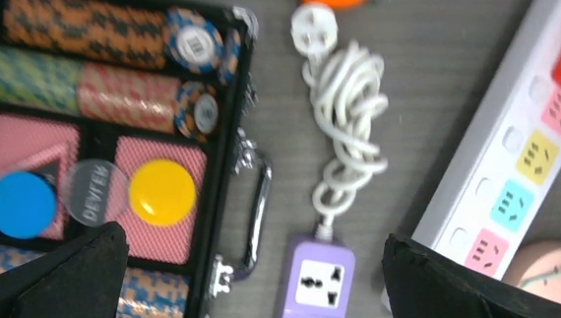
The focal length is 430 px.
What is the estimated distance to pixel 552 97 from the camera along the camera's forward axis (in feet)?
1.12

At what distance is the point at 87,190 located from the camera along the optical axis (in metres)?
0.32

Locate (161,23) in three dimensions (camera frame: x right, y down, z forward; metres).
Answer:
(-0.084, -0.096, 0.306)

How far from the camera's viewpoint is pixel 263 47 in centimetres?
35.1

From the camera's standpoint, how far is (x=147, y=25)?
0.30 metres

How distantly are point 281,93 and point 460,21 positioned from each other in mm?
161

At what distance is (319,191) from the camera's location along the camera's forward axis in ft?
1.12

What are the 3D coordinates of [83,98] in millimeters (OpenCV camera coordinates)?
(-138, -42, 294)

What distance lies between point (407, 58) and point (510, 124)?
9.6 centimetres

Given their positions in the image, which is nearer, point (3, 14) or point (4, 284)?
point (4, 284)

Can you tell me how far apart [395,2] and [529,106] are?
135mm

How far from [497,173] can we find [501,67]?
0.09 metres

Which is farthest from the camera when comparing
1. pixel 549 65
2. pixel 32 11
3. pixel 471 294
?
pixel 549 65

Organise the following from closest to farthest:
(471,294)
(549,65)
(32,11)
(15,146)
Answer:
(471,294) < (32,11) < (15,146) < (549,65)

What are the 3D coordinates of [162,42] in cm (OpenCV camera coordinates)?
(-8.4, -8.2, 30.5)

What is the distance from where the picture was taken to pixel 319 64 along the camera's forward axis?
334 millimetres

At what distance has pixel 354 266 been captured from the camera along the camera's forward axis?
327 millimetres

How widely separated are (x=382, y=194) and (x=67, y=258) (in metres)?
0.29

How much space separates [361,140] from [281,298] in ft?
0.46

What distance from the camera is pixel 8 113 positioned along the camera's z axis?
12.37 inches

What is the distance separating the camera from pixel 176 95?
11.88 inches

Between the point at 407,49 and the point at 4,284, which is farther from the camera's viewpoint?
the point at 407,49
